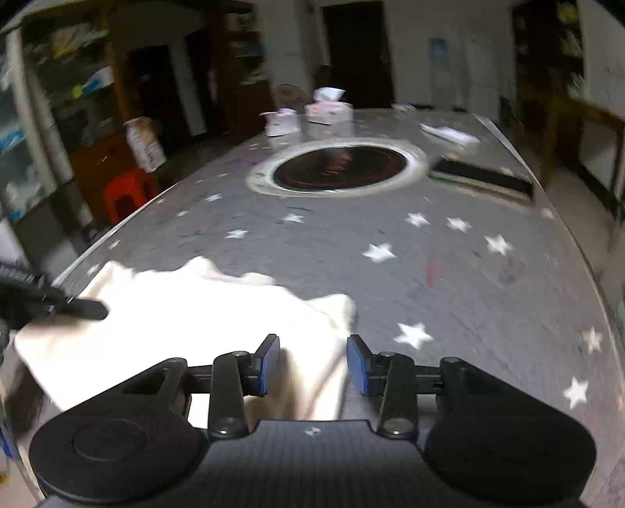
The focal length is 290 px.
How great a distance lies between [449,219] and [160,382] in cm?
30.7

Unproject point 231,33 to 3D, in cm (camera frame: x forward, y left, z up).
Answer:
(271.1, 104.3, 307.4)

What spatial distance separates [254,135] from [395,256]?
399.1 centimetres

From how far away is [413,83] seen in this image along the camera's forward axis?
12.109 feet

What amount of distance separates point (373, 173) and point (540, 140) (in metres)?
3.781

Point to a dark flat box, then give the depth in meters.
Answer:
(484, 176), 0.352 meters

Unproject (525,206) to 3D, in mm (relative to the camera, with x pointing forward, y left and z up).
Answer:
(292, -274, 82)

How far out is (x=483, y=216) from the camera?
11.27 inches

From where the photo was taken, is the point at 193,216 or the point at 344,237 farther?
the point at 193,216

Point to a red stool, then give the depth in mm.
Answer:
(125, 192), 1625 mm

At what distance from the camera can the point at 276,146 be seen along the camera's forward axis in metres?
0.635

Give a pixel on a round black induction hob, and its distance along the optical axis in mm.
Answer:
(339, 168), 463 mm

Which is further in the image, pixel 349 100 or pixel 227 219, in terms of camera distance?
pixel 349 100

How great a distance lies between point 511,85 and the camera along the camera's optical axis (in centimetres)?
289.4

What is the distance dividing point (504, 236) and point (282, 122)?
25.30 inches

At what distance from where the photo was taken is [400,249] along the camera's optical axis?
0.262 meters

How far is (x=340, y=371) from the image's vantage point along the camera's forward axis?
0.488ft

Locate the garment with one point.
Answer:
(176,313)

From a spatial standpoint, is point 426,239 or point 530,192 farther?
point 530,192

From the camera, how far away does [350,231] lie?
298mm

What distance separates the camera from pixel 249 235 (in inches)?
12.68
